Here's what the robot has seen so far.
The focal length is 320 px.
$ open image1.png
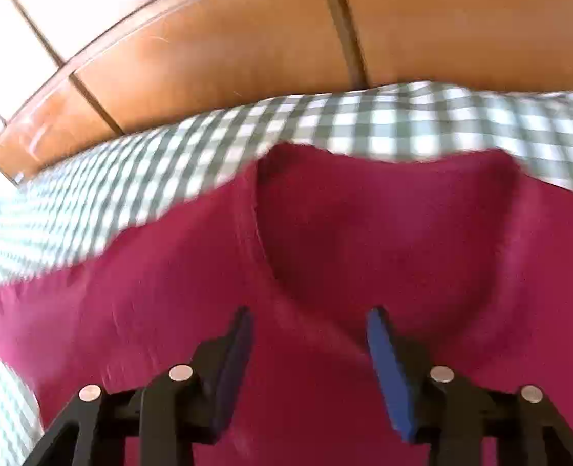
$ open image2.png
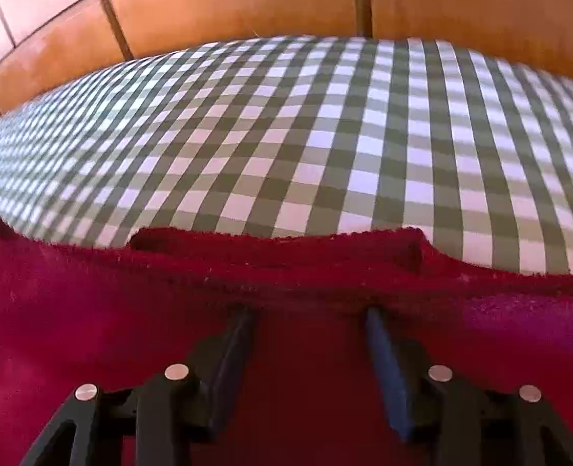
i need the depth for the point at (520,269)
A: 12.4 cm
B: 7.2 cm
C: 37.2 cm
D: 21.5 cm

A

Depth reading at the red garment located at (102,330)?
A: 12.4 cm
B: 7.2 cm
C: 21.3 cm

A

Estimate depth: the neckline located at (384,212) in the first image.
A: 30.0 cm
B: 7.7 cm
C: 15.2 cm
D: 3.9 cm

C

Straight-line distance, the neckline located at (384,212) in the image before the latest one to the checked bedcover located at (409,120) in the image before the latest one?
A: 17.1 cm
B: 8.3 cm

B

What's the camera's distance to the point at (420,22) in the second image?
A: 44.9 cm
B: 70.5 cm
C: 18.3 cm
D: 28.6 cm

D

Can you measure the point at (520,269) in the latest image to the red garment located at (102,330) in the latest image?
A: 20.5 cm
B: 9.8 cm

A

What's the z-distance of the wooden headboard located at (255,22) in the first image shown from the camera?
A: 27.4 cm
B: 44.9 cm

A

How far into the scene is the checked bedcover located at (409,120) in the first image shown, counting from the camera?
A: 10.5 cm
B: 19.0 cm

B

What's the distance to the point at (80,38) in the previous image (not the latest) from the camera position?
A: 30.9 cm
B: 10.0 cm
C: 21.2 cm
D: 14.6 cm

A

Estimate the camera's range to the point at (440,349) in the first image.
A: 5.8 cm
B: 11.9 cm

B

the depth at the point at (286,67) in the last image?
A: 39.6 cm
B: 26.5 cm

B

